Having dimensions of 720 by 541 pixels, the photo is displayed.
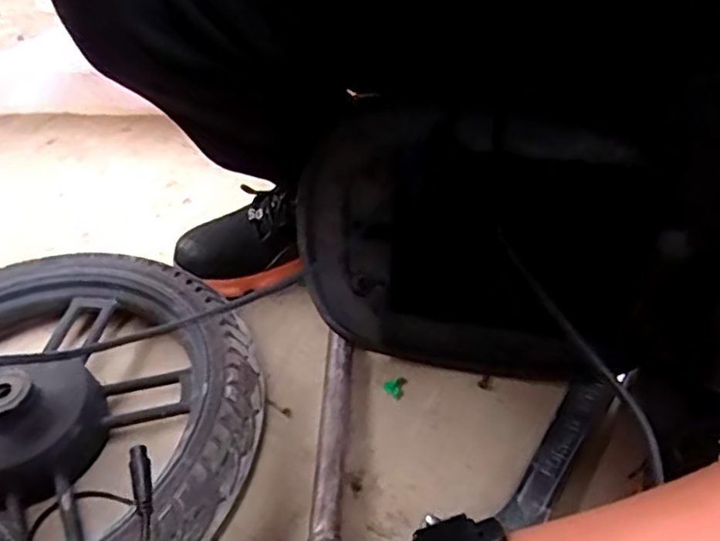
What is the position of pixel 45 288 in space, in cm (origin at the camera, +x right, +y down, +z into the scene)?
(-31.3, 1.8, 60.8)

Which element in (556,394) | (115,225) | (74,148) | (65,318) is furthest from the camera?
(74,148)

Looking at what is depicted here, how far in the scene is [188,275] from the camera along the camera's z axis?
591 millimetres

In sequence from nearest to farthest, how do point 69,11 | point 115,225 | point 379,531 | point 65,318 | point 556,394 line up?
point 69,11
point 379,531
point 556,394
point 65,318
point 115,225

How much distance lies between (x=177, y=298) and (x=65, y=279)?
0.127 m

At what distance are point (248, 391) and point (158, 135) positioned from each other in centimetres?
57.3

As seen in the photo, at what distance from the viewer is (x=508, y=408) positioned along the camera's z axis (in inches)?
21.02

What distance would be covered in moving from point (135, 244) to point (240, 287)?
18.6 cm

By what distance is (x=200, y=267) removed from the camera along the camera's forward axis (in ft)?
2.060

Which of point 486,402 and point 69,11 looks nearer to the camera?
point 69,11

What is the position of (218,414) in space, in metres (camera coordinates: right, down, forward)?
(-0.110, 0.112, 0.475)

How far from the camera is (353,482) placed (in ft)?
1.622

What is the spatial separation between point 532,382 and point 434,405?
0.092m

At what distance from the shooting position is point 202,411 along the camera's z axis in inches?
18.92

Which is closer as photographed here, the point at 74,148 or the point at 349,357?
the point at 349,357

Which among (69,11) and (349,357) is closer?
(69,11)

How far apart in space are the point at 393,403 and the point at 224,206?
39.8 centimetres

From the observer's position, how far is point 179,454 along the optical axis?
0.456 meters

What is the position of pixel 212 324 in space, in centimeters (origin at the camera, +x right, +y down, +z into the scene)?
(-13.2, 4.9, 54.5)

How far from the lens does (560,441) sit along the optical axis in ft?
1.615

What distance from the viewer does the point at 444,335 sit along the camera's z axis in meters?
0.551

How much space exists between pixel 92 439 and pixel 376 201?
30.8 cm

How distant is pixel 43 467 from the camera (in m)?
0.470
